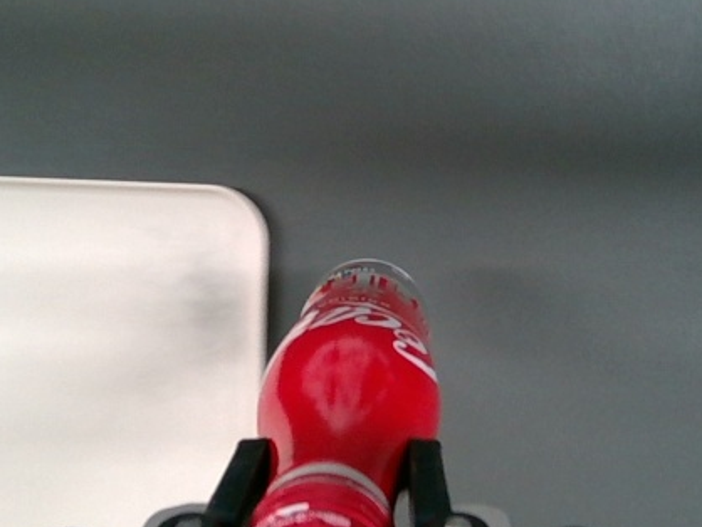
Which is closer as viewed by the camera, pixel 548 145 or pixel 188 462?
pixel 548 145

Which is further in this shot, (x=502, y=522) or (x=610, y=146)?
(x=610, y=146)

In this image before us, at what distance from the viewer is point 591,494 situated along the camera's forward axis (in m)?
0.43

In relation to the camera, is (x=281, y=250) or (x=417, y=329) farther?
(x=281, y=250)

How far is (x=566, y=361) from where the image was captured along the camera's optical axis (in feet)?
1.38

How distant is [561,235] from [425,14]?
164mm

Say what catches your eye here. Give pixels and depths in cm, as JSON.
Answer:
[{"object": "bottle", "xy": [348, 406], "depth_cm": 14.9}]

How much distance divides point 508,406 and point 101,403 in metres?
0.27

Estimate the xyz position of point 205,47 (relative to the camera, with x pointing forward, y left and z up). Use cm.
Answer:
(40.3, 9.0, 13.5)

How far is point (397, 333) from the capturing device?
0.18 m

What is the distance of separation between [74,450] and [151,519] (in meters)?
0.36

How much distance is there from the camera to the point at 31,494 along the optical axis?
1.430ft

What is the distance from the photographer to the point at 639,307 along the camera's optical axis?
1.364 ft

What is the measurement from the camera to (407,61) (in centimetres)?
40.1

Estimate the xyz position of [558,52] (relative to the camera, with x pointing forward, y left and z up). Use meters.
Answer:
(0.399, -0.130, 0.132)

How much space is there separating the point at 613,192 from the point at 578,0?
0.12 m

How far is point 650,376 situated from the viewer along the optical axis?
0.42 m

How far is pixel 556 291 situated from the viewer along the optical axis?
415 mm
